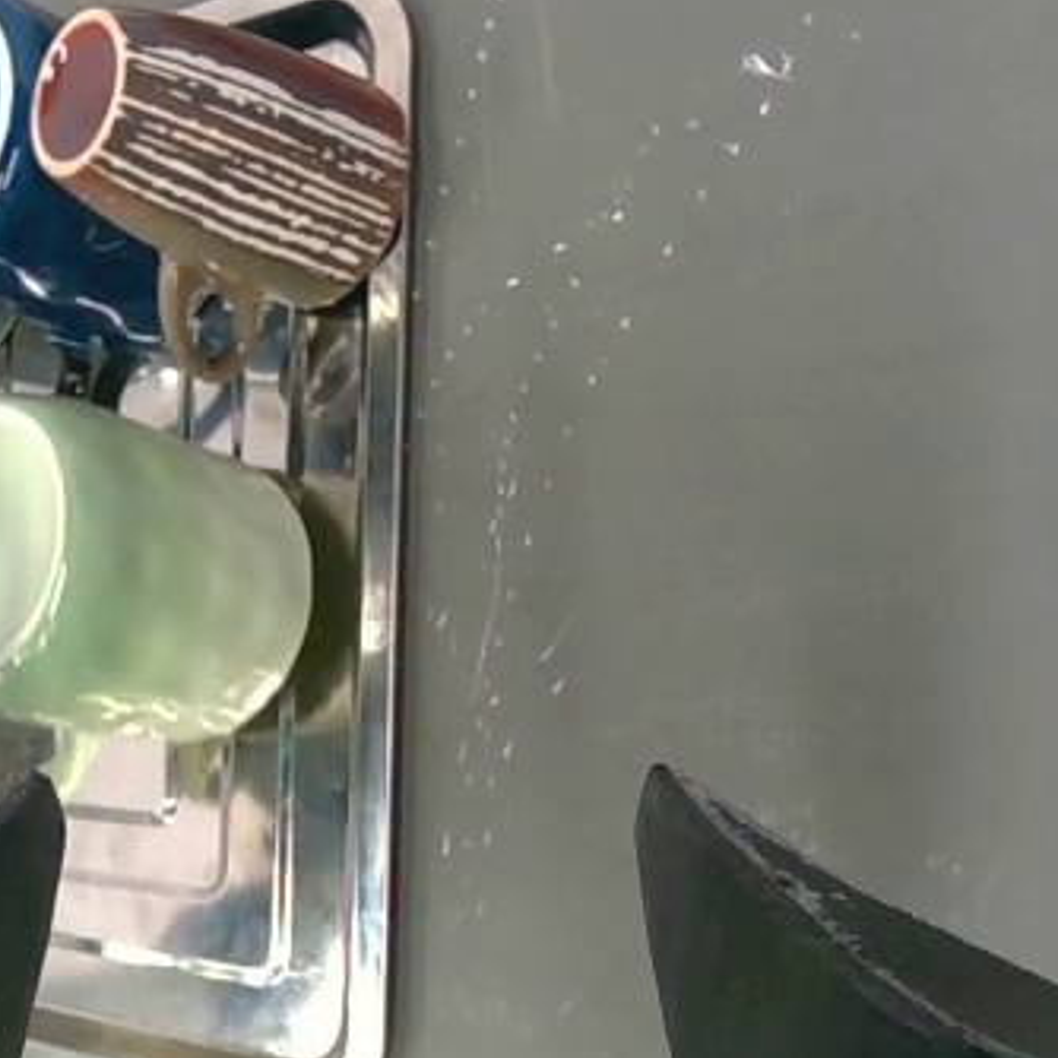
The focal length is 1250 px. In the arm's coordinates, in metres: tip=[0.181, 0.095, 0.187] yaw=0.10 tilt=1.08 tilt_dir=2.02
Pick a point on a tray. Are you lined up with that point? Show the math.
Tray: pixel (213, 977)
Spot straight below the gripper: (758, 782)
Gap right in the image ~ -0.168 m
Gap up in the image ~ -0.063 m
Image right, in the arm's axes = (cos(yaw), sin(yaw)) = (cos(0.10), sin(0.10)) = (0.995, 0.100)
Image up, in the arm's axes = (-sin(yaw), cos(yaw)) = (-0.100, 0.995)
Move = gap right * image right + gap up * image up = -0.168 * (0.995, 0.100) + (-0.063) * (-0.100, 0.995) = (-0.161, -0.079) m
Target = tip + move = (0.181, 0.095) + (-0.161, -0.079) = (0.020, 0.016) m
Distance to move = sqrt((-0.161)**2 + (-0.079)**2) = 0.179 m
Lined up (within 0.02 m)? 0.179 >= 0.02, so no
